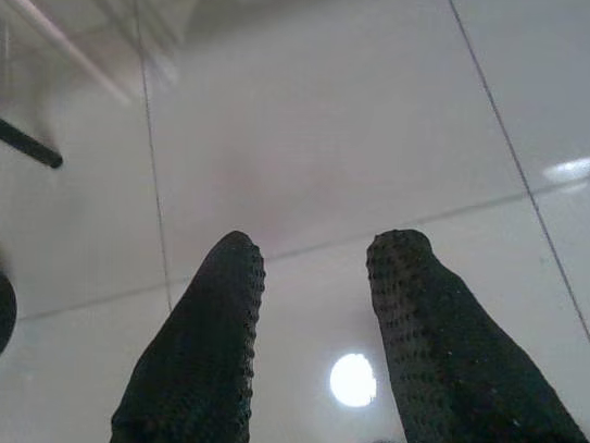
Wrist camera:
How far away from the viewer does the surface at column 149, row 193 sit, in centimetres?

78.2 centimetres

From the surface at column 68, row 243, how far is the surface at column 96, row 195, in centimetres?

10.0 centimetres

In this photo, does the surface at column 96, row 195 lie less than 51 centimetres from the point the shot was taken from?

no

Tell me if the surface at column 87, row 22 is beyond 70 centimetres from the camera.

yes

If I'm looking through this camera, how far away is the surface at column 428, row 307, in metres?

0.069 metres

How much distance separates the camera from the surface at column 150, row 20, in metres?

0.879 metres

